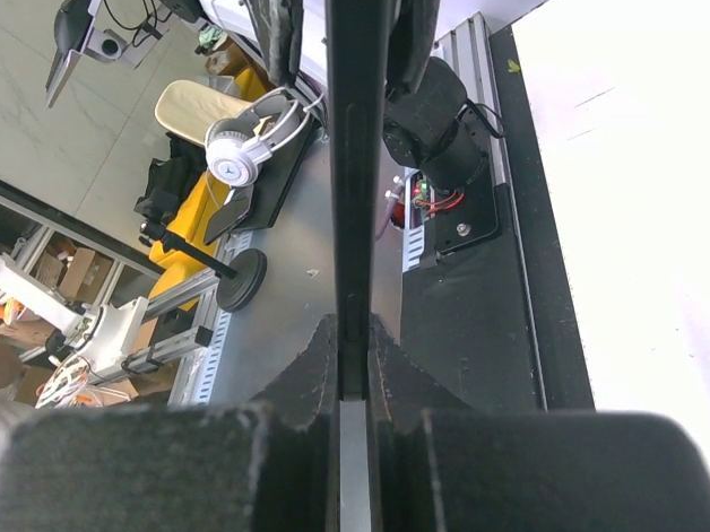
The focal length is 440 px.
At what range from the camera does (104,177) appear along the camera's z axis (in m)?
2.530

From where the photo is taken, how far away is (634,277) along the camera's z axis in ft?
1.059

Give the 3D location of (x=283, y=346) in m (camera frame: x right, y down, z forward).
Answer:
(-0.092, 0.103, 0.567)

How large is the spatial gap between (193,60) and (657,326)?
124.47 inches

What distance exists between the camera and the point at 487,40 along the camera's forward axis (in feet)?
1.978

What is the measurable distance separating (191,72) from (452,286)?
2961 millimetres

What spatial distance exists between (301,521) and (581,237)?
37.1cm

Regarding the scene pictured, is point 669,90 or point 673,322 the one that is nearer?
point 673,322

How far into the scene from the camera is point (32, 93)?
7.492 feet

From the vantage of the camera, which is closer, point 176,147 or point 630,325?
point 630,325

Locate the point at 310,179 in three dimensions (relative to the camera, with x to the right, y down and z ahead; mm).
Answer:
(-75, -147, 750)

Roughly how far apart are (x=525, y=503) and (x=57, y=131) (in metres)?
2.933

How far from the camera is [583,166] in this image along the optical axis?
399 millimetres

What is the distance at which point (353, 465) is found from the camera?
40.4cm

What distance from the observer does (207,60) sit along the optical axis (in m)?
2.783

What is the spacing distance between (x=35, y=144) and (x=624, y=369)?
282.7 centimetres

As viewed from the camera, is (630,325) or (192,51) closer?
(630,325)

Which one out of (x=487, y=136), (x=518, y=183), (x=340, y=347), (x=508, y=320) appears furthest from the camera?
(x=487, y=136)

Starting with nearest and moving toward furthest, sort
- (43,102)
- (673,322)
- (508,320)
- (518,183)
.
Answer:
(673,322)
(508,320)
(518,183)
(43,102)

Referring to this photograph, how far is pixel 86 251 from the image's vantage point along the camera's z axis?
101.89 inches

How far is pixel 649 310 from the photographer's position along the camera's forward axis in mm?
305

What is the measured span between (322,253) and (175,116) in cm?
178.8

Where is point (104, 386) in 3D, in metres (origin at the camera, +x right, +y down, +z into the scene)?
(-0.475, 0.229, 0.831)
